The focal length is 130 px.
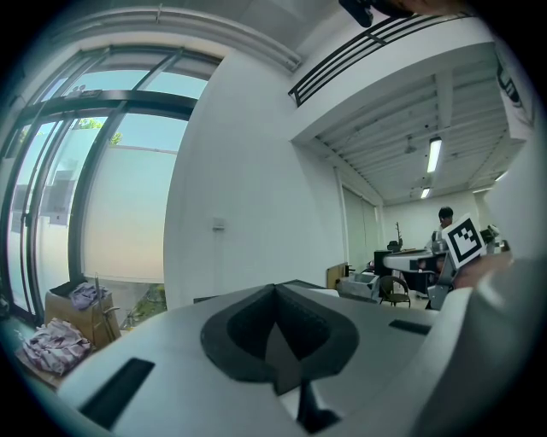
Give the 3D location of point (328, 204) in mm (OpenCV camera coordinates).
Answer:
(836, -261, 1806)

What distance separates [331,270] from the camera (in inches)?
63.20

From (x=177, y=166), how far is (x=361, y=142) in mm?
2482

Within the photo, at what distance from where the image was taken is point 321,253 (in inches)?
61.83

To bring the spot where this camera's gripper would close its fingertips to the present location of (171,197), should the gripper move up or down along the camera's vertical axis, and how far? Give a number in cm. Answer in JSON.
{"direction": "up", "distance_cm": 22.1}

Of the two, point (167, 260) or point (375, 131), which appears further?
point (375, 131)

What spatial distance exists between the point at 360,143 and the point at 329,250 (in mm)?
1809

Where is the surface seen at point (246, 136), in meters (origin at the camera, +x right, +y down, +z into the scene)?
(-0.251, -0.855, 1.131)

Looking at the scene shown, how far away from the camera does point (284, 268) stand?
3.963ft

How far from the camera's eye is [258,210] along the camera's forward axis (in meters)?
1.123

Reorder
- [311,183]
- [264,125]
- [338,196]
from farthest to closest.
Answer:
[338,196] → [311,183] → [264,125]

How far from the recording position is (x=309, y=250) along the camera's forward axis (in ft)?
4.738

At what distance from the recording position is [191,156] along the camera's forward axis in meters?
0.839

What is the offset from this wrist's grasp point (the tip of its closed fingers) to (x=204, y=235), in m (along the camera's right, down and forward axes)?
(-0.483, 0.046, 0.743)

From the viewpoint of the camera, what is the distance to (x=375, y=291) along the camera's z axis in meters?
1.345

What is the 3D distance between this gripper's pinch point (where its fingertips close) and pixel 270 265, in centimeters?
107.3

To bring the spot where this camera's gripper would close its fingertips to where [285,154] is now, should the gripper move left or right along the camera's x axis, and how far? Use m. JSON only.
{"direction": "right", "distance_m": 0.157}

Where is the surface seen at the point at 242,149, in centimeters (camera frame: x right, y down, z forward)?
(-27.5, -67.3, 109.4)

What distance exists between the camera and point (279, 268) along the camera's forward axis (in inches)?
46.46

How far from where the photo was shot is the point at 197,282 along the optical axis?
77.8 cm

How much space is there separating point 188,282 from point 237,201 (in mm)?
698

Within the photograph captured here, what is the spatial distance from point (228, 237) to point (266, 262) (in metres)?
0.399

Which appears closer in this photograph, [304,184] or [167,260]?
[167,260]

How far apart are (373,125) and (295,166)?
133.2 cm

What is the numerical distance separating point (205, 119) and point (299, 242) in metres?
1.534

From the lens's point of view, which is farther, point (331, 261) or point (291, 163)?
point (331, 261)

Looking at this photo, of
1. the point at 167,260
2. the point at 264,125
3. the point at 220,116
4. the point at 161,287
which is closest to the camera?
the point at 167,260
